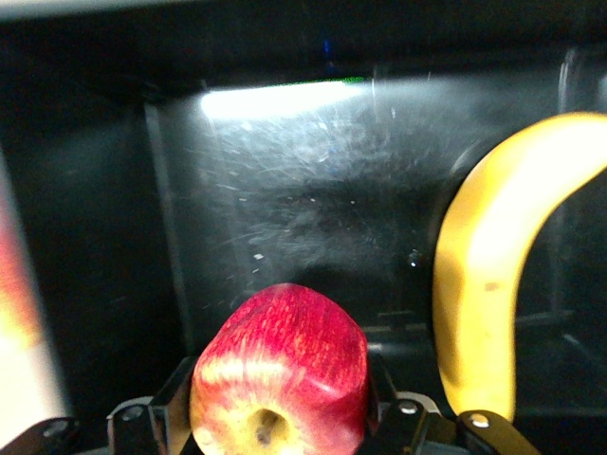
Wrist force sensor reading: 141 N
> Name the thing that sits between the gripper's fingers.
A red and yellow apple is between the gripper's fingers.
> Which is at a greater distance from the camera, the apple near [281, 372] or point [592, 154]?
point [592, 154]
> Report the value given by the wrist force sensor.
The wrist force sensor reads 141 N.
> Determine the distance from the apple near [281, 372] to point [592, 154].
6.7 inches
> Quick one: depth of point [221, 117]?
8.2 inches
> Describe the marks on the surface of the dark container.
The dark surface has light scratches, scuffs and small pale specks.
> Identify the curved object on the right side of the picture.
It is a yellow banana.
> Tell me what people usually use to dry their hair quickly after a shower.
People usually use a hair dryer to dry their hair quickly.
